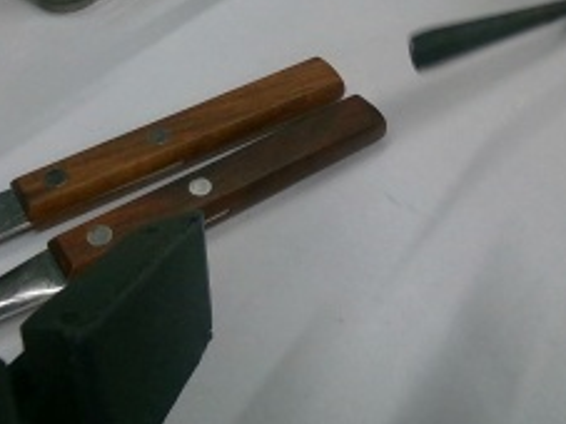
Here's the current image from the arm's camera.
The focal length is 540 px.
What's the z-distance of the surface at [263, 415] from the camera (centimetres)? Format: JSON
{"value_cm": 12.3}
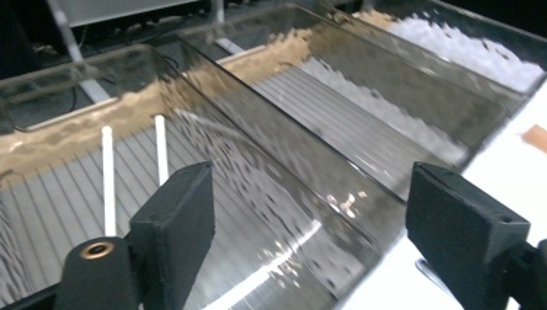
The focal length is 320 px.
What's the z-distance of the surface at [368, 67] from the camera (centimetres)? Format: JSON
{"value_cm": 33.5}
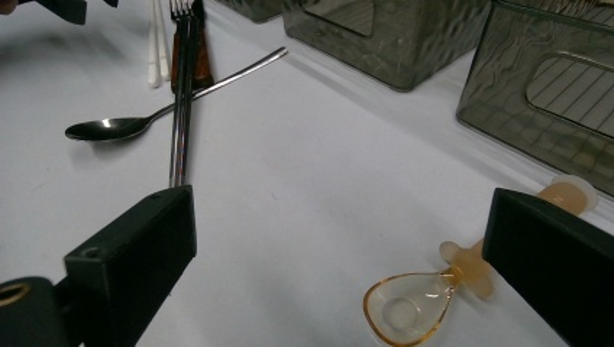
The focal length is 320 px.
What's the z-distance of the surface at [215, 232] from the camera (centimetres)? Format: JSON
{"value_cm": 16.9}
